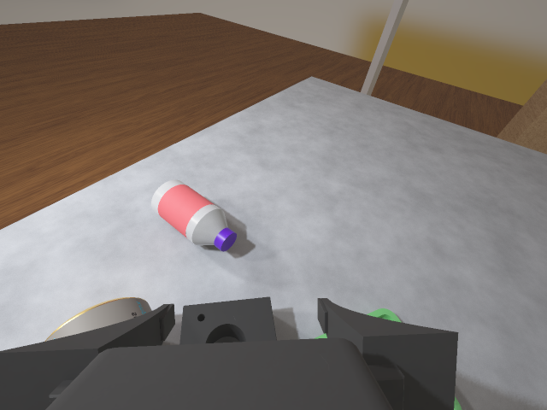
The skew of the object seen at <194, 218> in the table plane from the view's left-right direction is 37 degrees.
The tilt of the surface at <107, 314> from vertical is 69 degrees.
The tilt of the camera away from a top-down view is 45 degrees.
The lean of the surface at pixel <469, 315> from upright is 90 degrees.
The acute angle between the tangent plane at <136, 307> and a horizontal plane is 53 degrees.
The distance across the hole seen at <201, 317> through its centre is 0.7cm.
